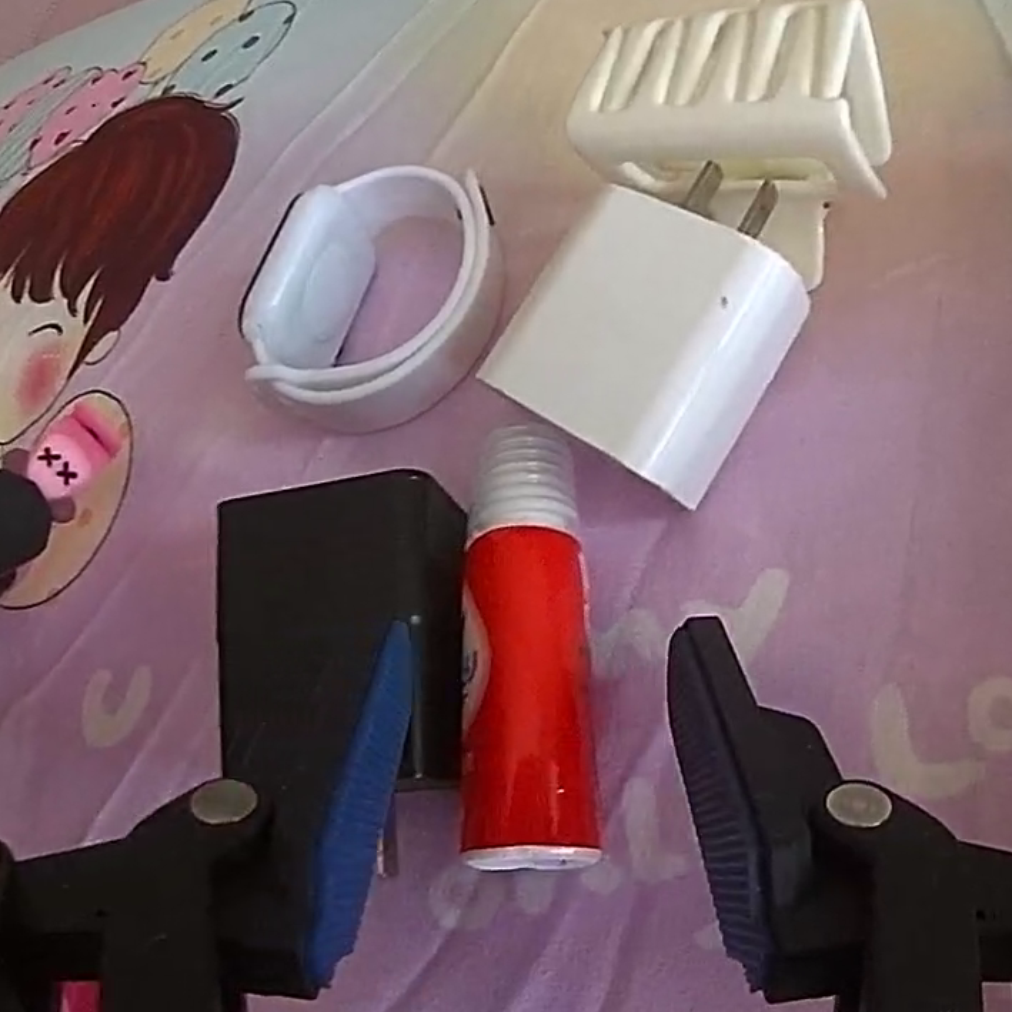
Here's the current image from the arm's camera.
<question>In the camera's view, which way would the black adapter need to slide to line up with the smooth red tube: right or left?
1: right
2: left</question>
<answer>1</answer>
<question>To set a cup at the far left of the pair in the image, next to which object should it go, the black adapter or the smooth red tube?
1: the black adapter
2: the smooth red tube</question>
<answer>1</answer>
